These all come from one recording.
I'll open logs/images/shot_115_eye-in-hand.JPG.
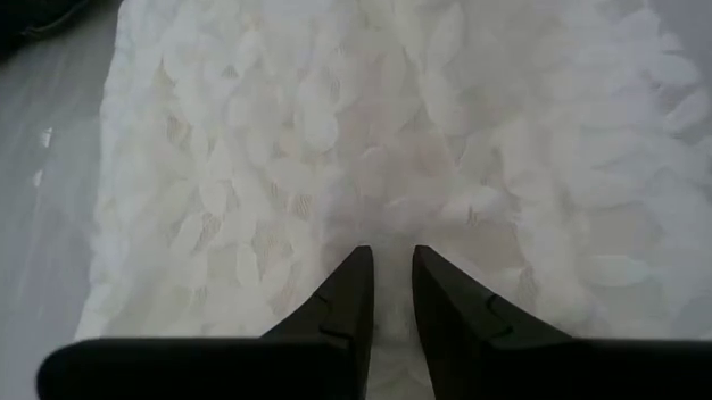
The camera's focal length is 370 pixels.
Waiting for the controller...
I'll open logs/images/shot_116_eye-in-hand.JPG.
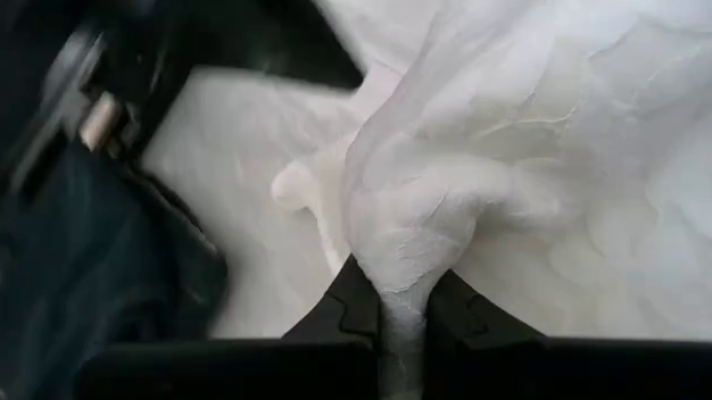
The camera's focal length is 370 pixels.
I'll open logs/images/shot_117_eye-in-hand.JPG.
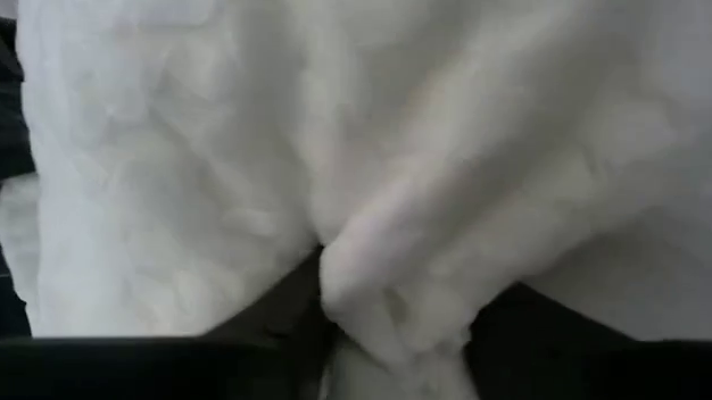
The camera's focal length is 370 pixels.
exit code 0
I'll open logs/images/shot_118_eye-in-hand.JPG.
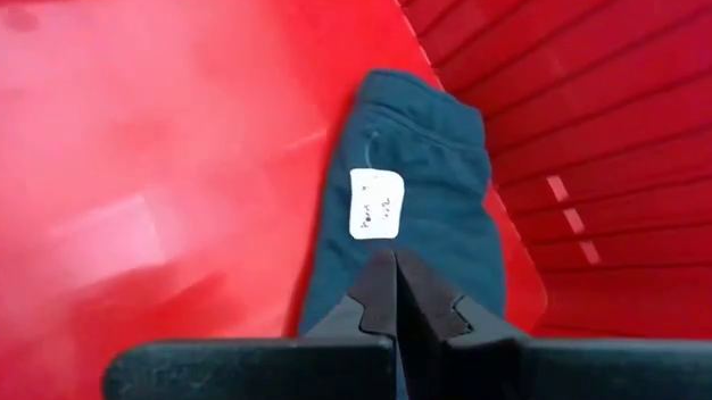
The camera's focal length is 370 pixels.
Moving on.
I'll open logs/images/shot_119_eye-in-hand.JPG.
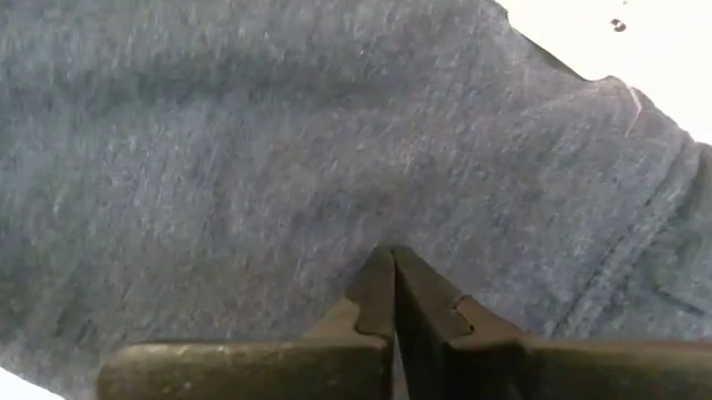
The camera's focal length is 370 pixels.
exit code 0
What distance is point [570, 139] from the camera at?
About 110mm
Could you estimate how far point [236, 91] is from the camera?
About 110mm
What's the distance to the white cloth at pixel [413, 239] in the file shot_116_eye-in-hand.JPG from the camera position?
About 80mm
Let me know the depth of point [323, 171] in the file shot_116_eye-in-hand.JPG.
About 231mm
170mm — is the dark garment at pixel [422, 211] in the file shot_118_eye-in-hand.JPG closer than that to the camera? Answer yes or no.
No
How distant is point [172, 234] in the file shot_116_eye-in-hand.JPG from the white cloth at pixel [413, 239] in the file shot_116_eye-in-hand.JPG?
About 243mm
